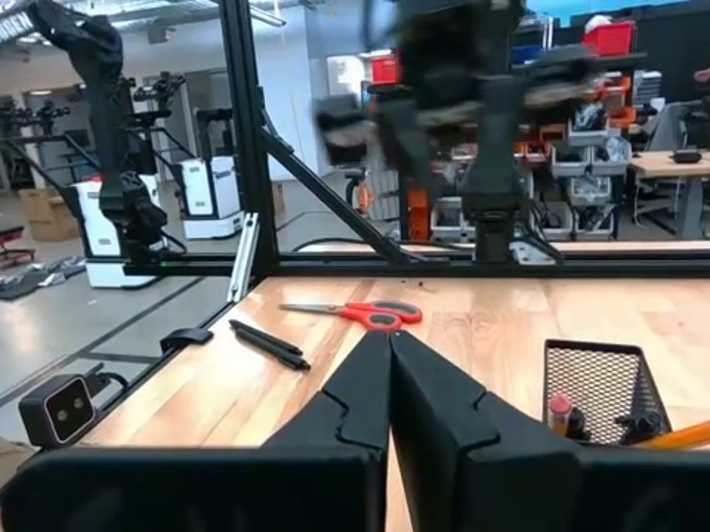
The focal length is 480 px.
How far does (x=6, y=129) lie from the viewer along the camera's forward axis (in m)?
3.89

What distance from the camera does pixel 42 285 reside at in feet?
11.47

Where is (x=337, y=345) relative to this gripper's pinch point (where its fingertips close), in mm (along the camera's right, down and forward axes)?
(-26, 68, 414)

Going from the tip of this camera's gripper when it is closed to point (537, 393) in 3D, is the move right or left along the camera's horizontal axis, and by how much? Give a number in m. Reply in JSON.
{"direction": "right", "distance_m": 0.150}

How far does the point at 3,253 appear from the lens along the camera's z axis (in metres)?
3.80

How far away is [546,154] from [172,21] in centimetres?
362.8

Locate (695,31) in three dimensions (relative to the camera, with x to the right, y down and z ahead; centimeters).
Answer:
(203.2, -140.0, 290.6)

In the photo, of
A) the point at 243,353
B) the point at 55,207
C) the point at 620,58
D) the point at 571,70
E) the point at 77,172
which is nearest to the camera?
the point at 571,70

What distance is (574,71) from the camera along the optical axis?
1.088 feet

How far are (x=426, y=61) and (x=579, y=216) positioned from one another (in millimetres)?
1998

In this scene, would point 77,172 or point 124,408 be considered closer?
point 124,408

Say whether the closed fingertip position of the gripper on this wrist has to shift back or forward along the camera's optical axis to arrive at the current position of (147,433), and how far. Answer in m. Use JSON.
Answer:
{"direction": "forward", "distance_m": 0.282}

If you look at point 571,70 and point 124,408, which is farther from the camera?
point 124,408

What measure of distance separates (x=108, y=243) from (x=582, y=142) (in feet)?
9.66

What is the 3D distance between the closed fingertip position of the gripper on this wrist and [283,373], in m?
0.38

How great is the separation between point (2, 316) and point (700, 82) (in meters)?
4.62

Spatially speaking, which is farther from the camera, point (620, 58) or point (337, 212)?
point (620, 58)

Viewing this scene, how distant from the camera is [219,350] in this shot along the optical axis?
0.53 meters

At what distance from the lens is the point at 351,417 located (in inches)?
2.56

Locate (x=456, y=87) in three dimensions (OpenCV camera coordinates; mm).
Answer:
(70, -123, 333)

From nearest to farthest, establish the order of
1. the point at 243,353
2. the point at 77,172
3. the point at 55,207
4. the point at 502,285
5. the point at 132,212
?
1. the point at 243,353
2. the point at 502,285
3. the point at 132,212
4. the point at 77,172
5. the point at 55,207

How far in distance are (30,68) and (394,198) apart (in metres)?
3.44

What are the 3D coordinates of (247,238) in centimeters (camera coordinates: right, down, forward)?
(-16.1, -4.1, 70.9)

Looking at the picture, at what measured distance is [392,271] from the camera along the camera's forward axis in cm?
72.0

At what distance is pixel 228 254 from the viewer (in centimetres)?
82.3

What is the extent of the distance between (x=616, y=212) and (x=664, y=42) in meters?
1.62

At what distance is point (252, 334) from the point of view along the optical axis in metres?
0.54
